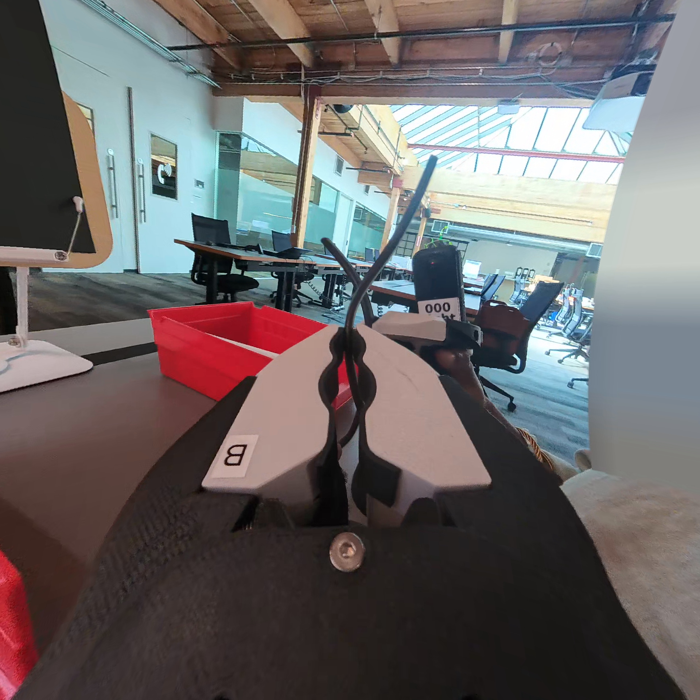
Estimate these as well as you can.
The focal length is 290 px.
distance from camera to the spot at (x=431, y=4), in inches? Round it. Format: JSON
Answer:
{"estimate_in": 119}
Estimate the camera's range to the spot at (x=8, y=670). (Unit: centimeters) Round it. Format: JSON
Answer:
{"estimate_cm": 11}
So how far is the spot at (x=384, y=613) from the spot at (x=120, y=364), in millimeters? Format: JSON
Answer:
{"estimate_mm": 567}
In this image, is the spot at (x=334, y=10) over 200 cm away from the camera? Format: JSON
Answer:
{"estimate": true}
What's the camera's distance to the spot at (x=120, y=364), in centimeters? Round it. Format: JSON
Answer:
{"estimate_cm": 47}
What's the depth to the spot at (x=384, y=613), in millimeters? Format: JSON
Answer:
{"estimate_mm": 43}
